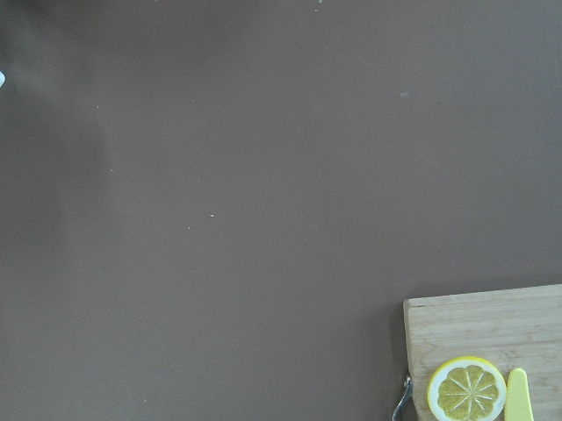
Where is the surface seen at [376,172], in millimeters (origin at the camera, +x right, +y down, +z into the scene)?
(74, -32, 319)

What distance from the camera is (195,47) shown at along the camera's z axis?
1.052 ft

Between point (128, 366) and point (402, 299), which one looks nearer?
point (402, 299)

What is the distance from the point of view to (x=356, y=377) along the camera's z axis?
33.8 centimetres

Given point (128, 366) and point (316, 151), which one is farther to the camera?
point (128, 366)

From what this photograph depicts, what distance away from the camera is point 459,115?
0.31m

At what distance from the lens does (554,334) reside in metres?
0.30

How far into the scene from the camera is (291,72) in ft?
1.04

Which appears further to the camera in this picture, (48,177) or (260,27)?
(48,177)

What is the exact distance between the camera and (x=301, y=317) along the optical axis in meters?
0.34

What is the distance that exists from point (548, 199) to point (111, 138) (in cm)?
34.7

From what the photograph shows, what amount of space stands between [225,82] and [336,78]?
0.09m

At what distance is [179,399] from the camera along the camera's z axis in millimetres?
353

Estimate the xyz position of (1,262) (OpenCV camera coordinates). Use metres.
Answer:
(-0.244, 0.043, 0.354)

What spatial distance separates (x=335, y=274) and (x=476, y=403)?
0.14 m

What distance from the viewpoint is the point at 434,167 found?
31.5 cm

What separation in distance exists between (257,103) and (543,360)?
29.3 cm

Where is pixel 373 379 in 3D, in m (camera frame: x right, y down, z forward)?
(0.076, 0.138, 0.337)

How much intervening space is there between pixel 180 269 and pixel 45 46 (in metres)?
0.21

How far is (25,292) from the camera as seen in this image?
355 millimetres

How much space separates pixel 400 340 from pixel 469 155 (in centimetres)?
15.6
